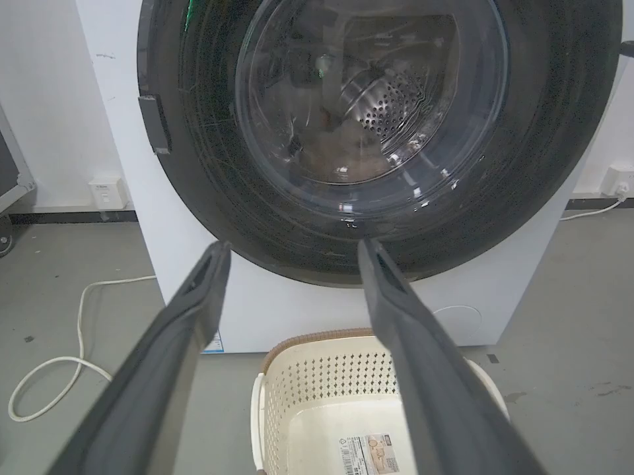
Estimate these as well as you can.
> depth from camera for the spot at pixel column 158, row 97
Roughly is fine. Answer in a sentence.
The range from the camera to the spot at pixel column 158, row 97 is 33 centimeters.
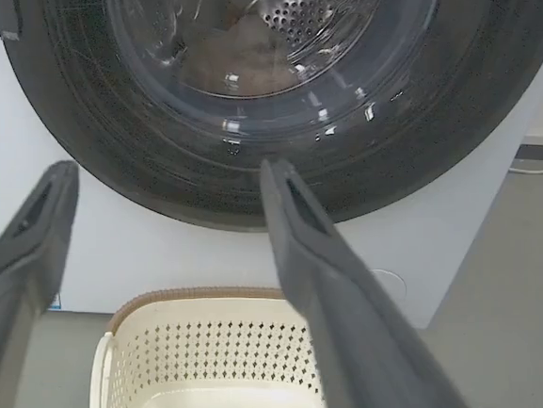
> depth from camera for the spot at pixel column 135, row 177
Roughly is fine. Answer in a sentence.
The range from the camera to the spot at pixel column 135, row 177 is 46 centimeters.
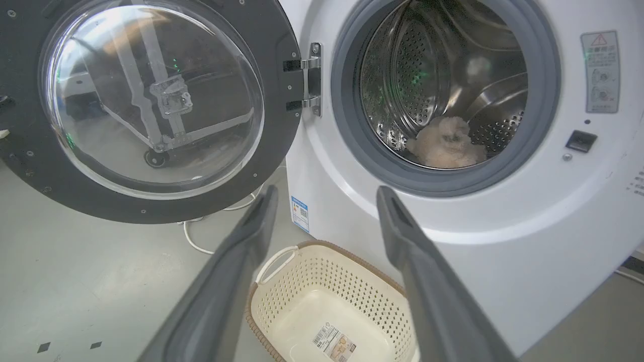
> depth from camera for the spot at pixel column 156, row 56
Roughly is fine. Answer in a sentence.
The range from the camera to the spot at pixel column 156, row 56 is 32 centimeters.
